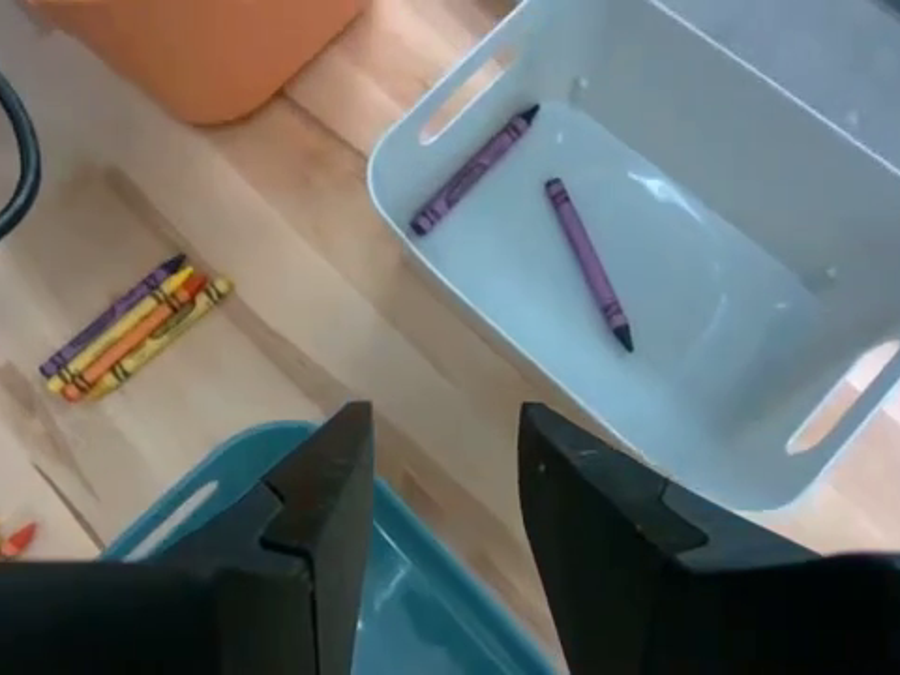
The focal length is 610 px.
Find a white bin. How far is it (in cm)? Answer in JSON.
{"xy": [685, 246], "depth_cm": 29.6}
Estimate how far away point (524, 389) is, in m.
0.292
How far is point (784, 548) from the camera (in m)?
0.061
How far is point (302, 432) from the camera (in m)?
0.219
